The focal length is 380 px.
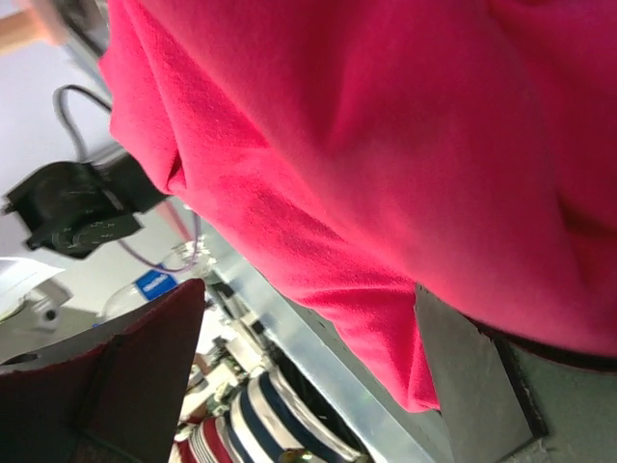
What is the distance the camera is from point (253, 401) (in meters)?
1.063

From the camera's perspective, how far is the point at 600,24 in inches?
2.51

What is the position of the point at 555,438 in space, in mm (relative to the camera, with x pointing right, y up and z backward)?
(43, -36, -65)

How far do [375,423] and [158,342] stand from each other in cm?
45.4

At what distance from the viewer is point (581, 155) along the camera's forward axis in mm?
69

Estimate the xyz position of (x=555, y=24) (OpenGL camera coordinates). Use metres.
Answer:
(0.042, 0.036, -0.064)

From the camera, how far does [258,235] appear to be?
0.475 ft

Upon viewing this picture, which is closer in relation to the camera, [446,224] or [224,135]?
[446,224]

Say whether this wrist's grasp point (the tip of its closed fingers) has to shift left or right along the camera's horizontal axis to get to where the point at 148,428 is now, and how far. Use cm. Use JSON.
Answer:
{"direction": "left", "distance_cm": 4.1}

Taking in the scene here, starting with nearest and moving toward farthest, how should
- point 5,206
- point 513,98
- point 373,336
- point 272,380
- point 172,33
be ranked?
point 513,98, point 172,33, point 373,336, point 5,206, point 272,380

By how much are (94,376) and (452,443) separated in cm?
9.9

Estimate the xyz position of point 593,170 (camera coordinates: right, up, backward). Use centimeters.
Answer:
(5.2, 1.2, -6.9)

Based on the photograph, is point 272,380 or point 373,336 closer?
point 373,336

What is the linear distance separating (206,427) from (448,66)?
48.16 inches

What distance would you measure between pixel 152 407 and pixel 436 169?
94mm

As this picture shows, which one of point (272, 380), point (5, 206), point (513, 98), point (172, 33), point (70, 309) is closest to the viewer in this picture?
point (513, 98)

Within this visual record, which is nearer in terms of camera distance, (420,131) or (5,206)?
(420,131)

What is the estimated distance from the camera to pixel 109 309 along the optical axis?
72.7 centimetres

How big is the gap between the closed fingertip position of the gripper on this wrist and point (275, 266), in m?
0.015

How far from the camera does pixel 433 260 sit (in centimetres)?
8.2

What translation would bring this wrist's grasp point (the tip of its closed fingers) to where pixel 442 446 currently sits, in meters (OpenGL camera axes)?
(0.109, -0.154, -0.158)

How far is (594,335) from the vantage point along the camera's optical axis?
67 millimetres

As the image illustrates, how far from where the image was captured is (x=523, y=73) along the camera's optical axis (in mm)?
68

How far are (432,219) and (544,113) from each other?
0.028 m

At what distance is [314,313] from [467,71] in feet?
1.007

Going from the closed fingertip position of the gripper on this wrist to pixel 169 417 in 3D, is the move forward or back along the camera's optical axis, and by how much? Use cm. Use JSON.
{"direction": "back", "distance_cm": 3.8}

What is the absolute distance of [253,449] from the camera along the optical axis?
3.309 feet
